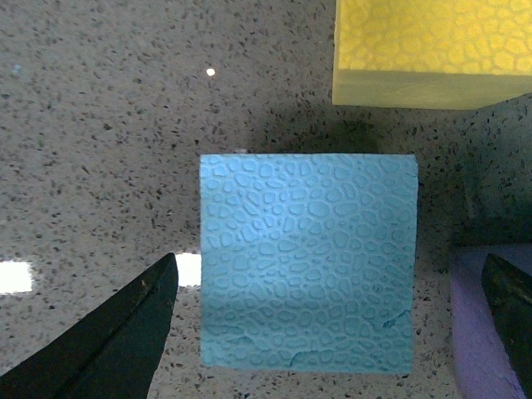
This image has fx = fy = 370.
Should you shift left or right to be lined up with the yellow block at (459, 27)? right
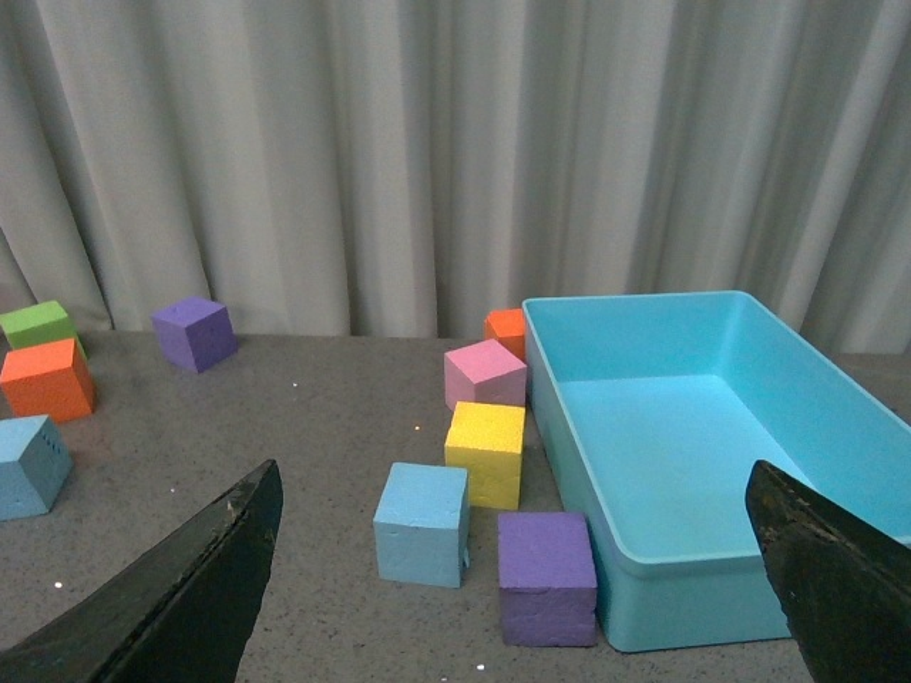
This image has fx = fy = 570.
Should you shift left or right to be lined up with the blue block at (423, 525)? left
